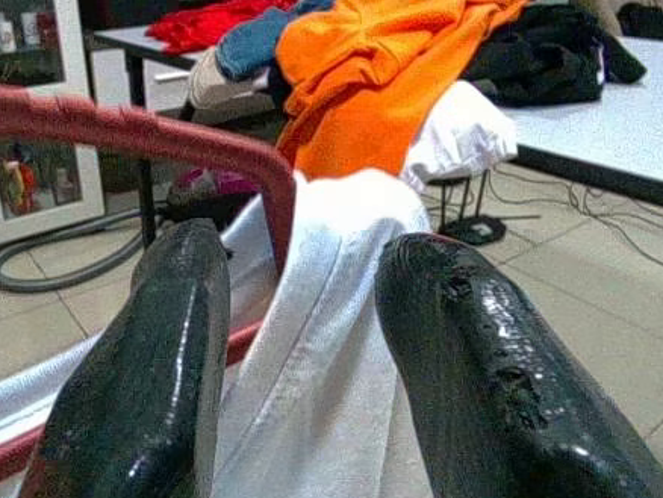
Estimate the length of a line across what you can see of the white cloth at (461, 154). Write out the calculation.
Physical size ≈ 7.3 cm
Endpoints: (426, 122), (481, 172)
Apparent size = sqrt((481 - 426)^2 + (172 - 122)^2) = 74 px
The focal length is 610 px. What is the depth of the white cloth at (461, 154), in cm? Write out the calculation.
Depth = focal length * physical size / apparent size = 610 * 7.3 / 74 = 60.2 cm
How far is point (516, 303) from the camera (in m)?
0.073
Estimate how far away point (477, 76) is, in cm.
64.9
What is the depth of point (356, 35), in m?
0.666
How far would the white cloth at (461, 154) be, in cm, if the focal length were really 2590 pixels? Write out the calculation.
Depth = focal length * physical size / apparent size = 2590 * 7.3 / 74 = 255.5 cm
